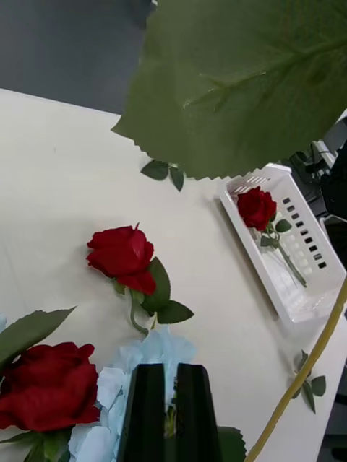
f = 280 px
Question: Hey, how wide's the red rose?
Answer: Approximately 8 centimeters

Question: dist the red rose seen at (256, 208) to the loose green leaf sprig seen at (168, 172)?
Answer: Approximately 20 centimeters

